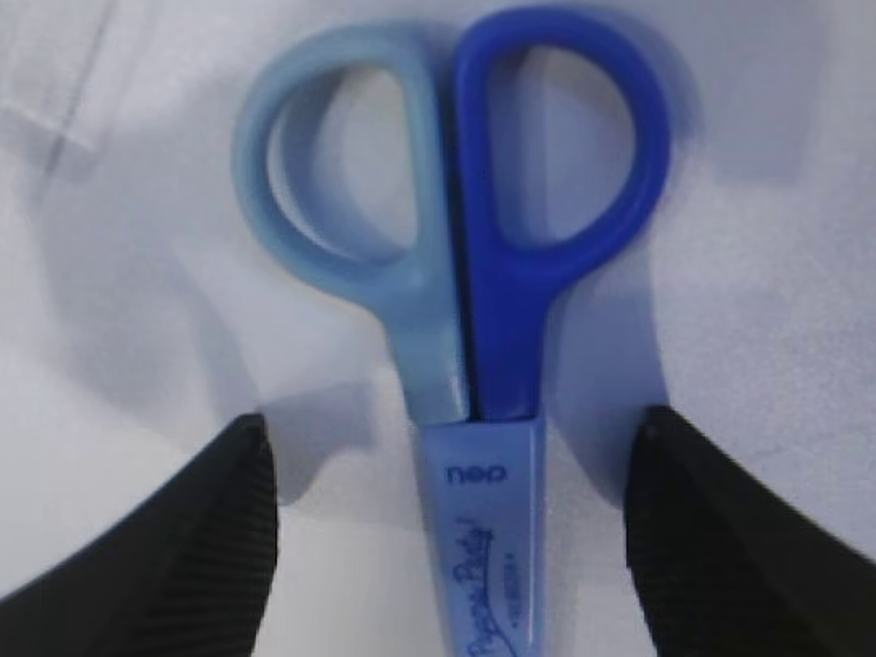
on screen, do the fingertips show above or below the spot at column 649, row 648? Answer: Above
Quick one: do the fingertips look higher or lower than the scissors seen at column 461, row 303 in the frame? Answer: Lower
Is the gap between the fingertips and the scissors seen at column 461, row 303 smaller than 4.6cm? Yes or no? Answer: Yes
